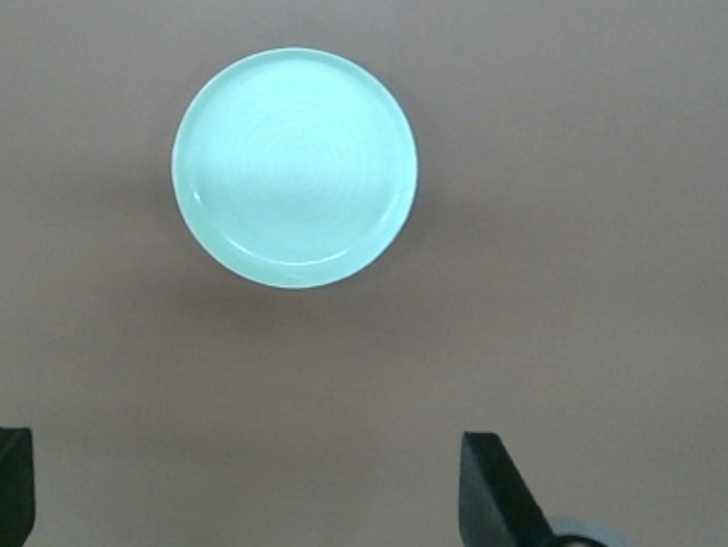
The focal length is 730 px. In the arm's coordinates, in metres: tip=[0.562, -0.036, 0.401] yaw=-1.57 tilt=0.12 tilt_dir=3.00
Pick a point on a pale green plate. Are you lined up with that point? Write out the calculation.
Pale green plate: pixel (295, 155)
Spot straight below the gripper: (290, 149)
Gap right in the picture: about 0.004 m
Gap up in the picture: about -0.005 m
Picture right, in the arm's axes = (cos(yaw), sin(yaw)) = (cos(-1.57), sin(-1.57)) = (0.001, -1.000)
Picture up, in the arm's axes = (-sin(yaw), cos(yaw)) = (1.000, 0.001)
Move = gap right * picture right + gap up * picture up = 0.004 * (0.001, -1.000) + (-0.005) * (1.000, 0.001) = (-0.005, -0.004) m
Target = tip + move = (0.562, -0.036) + (-0.005, -0.004) = (0.557, -0.040) m
Distance to move = sqrt((-0.005)^2 + (-0.004)^2) = 0.006 m
Lined up (within 0.02 m)? 0.006 < 0.02, so yes
